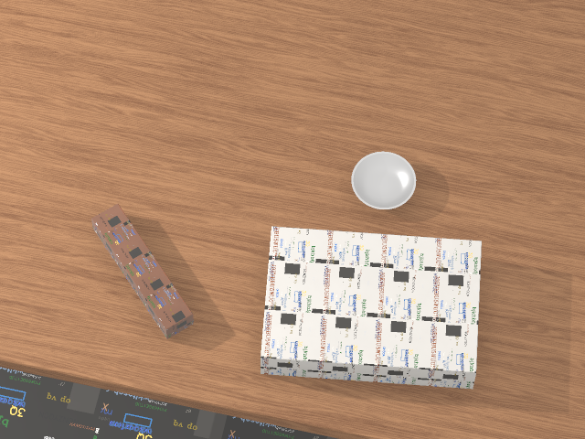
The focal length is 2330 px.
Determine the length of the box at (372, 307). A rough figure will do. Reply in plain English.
About 1 foot, I think.
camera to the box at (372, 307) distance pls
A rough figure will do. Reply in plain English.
I'd estimate 11 feet.
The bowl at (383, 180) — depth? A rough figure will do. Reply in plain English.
Around 11 feet.
